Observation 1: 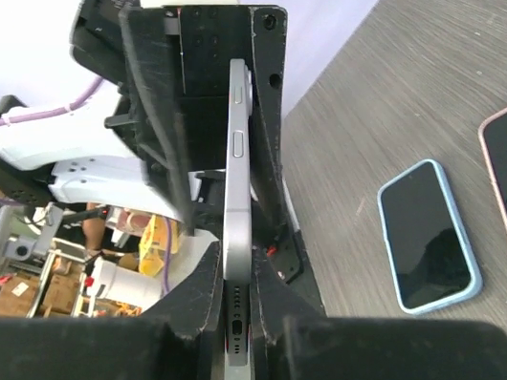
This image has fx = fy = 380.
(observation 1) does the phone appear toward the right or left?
Right.
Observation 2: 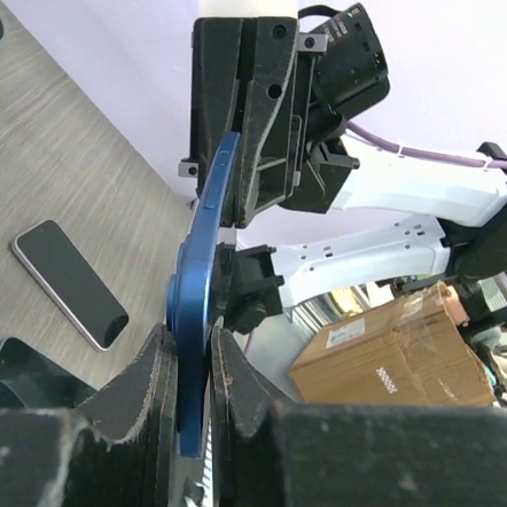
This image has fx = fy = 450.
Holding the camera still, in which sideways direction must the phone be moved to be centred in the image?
Right.
